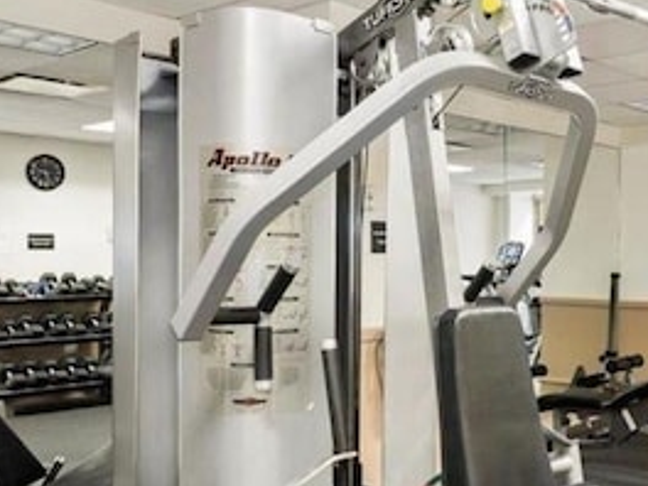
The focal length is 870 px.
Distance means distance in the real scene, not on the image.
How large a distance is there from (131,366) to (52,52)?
2670 mm

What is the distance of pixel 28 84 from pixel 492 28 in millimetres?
3353

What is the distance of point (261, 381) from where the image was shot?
2.11 m

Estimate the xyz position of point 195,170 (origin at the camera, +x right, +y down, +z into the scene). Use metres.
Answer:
(-0.31, -0.18, 2.27)

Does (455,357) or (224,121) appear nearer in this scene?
(455,357)

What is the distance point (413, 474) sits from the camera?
2290 millimetres

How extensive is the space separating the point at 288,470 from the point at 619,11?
142 centimetres

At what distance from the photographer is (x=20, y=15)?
4330 millimetres

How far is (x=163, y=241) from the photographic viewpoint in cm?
252

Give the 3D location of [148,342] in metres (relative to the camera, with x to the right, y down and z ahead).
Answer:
(-0.45, 0.26, 2.47)

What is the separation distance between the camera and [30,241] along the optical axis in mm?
4273

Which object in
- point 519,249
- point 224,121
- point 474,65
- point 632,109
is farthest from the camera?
point 632,109

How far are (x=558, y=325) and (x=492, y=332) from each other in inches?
281

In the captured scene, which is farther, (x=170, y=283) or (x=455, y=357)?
(x=170, y=283)

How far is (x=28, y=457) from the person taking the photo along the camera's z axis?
10.5ft

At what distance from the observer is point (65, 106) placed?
14.8 ft

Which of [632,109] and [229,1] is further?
[632,109]

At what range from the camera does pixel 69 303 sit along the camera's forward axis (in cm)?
428

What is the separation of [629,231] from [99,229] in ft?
18.1

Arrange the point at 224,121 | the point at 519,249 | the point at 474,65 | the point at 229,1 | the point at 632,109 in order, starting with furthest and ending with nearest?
the point at 632,109 → the point at 519,249 → the point at 229,1 → the point at 224,121 → the point at 474,65

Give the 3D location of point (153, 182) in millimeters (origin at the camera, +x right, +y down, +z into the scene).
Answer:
(-456, -170, 2551)

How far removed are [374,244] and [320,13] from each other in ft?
5.40

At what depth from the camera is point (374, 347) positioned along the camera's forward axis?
4215 mm
